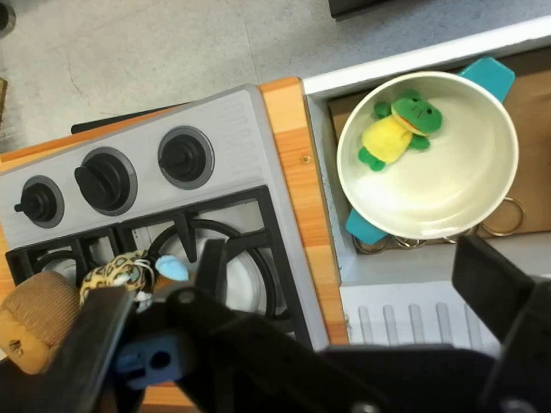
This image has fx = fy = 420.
Is it the spotted toy at pixel (119, 269) or the frog at pixel (394, 129) that's farther from the camera? Return JSON.
Answer: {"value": "frog"}
Is it the sink at pixel (394, 267) or the teal handle at pixel (488, 80) that's farther from the camera? Return JSON.
Answer: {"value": "sink"}
Is it the white pot at pixel (440, 195) or the grate at pixel (249, 242) that's farther from the camera? Return JSON.
Answer: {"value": "white pot"}
Is it pixel (542, 267) or pixel (439, 170) that's farther from the camera? Return JSON.
Answer: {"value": "pixel (439, 170)"}
